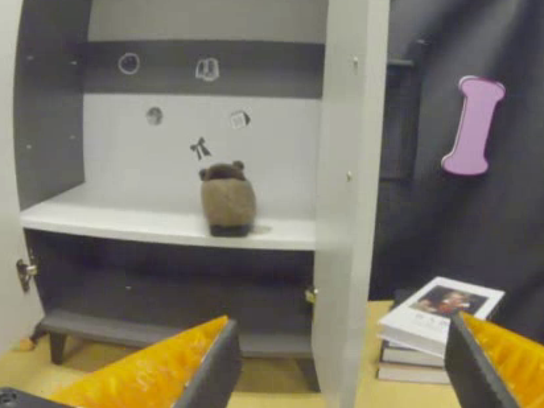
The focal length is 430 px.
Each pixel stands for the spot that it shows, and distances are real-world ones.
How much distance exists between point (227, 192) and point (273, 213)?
0.170 metres

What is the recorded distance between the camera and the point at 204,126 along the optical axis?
0.828 metres

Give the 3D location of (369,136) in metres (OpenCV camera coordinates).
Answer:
(0.068, -0.053, 0.286)

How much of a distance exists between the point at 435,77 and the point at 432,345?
79.8 centimetres

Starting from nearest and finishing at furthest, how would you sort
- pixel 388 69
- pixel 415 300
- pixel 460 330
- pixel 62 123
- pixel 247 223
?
pixel 460 330 < pixel 247 223 < pixel 62 123 < pixel 415 300 < pixel 388 69

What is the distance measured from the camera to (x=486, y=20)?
1.000m

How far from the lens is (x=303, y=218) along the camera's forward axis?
68.5cm

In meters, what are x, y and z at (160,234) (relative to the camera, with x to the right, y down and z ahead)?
(-0.158, 0.051, 0.584)

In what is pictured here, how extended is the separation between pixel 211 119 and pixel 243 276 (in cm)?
36.5

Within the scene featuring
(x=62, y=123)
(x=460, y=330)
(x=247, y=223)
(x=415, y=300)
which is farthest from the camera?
(x=415, y=300)

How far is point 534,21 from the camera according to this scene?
0.980 m

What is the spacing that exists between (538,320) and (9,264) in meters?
1.463

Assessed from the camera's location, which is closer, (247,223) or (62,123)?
(247,223)

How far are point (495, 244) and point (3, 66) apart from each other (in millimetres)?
1298

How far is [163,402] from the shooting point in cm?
10.1

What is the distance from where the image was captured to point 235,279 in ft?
2.773

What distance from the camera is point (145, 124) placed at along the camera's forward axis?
827 mm

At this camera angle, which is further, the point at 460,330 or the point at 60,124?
the point at 60,124

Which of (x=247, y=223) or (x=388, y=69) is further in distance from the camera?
(x=388, y=69)

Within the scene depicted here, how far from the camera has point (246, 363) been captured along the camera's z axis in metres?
0.734

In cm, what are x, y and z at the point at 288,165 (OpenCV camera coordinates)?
(3.3, -8.7, 84.3)

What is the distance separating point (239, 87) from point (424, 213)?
664 millimetres

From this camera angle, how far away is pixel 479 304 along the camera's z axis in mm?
786
